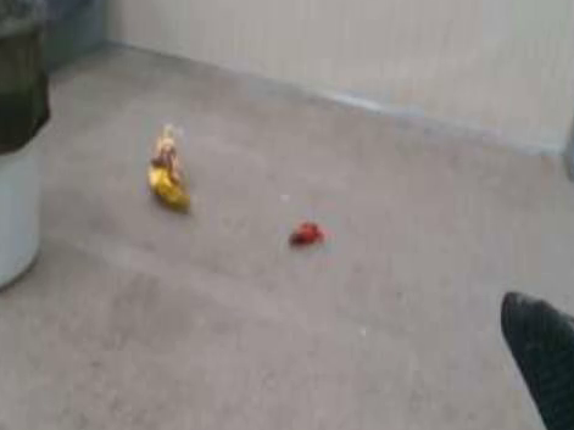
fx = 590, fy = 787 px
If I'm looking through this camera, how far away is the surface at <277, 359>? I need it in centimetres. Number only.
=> 68.4
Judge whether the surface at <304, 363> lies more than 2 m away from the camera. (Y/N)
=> N
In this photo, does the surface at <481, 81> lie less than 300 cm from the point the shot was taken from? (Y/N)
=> Y
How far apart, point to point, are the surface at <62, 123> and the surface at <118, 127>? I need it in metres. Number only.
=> 0.116
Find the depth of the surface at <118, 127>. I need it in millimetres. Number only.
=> 1207
